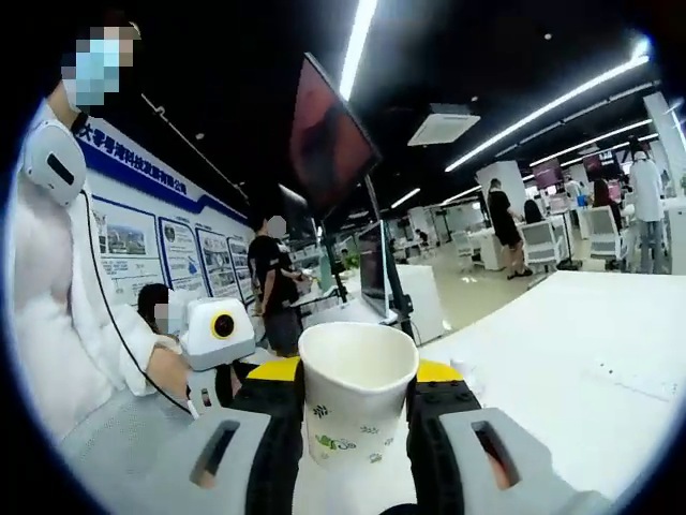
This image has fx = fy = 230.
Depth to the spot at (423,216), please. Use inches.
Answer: ~207.9 inches
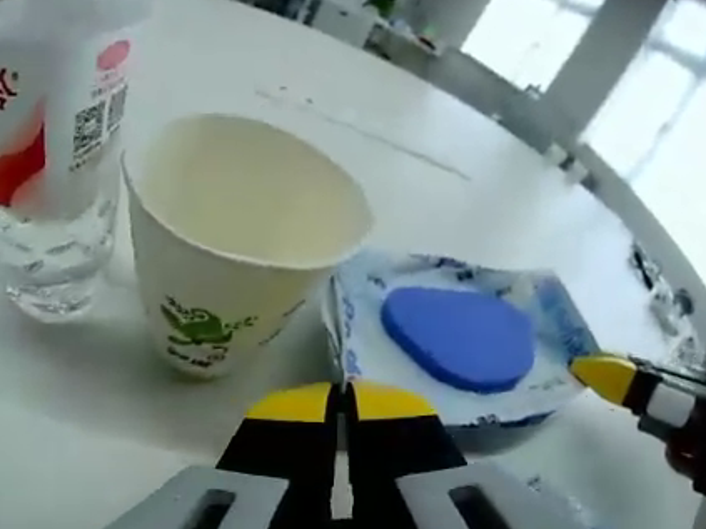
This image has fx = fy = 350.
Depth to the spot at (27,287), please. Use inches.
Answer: ~3.4 inches
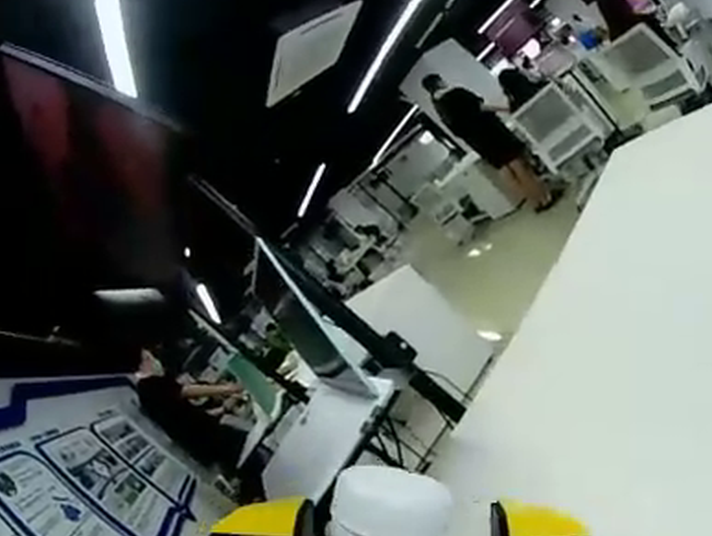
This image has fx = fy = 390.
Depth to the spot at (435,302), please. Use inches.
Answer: ~80.9 inches
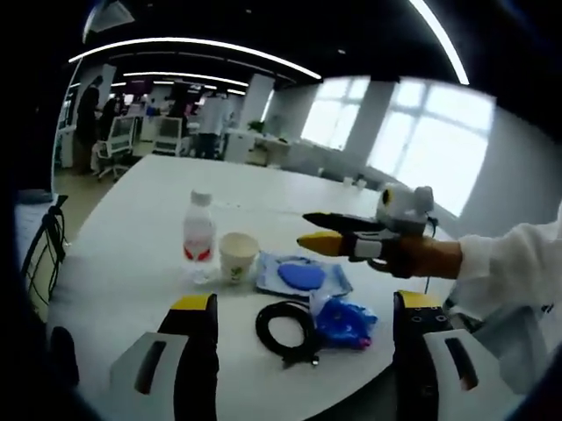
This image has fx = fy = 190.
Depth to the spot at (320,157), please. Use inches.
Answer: ~97.7 inches
